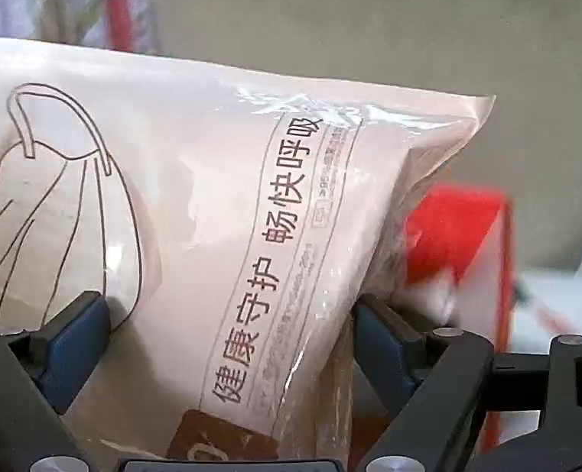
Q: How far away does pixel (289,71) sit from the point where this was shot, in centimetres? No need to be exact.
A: About 44 centimetres.
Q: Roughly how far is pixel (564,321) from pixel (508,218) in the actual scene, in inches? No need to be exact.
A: 6 inches or so.
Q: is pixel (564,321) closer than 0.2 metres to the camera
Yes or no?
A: No
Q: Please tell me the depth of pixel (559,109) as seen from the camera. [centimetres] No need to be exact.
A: Looks like 40 centimetres.
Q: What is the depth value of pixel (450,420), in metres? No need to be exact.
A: I'd say 0.07 metres.
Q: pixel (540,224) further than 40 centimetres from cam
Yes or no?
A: Yes
